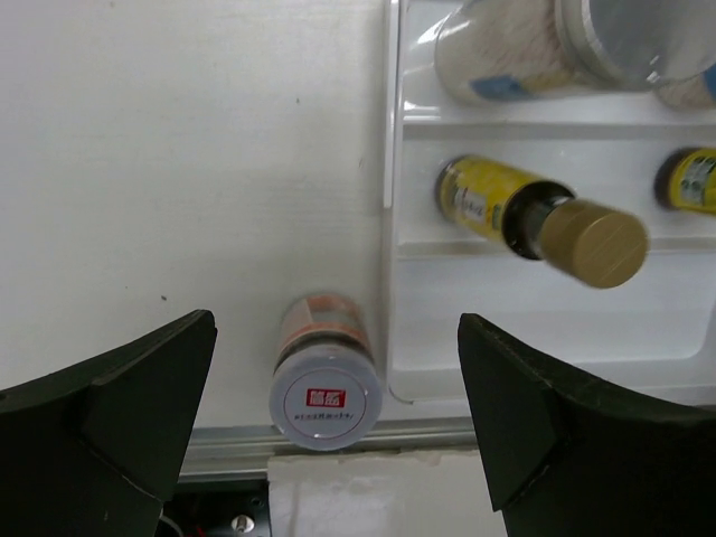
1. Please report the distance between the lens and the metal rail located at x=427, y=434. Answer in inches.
I'd say 14.3 inches.
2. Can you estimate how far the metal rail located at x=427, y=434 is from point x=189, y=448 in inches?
Somewhere around 7.7 inches.
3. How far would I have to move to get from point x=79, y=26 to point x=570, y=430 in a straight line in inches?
About 12.5 inches.
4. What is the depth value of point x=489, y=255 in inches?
Roughly 12.2 inches from the viewpoint.
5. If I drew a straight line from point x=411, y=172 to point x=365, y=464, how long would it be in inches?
9.3 inches or so.
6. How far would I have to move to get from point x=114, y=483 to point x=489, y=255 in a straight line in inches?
About 10.6 inches apart.
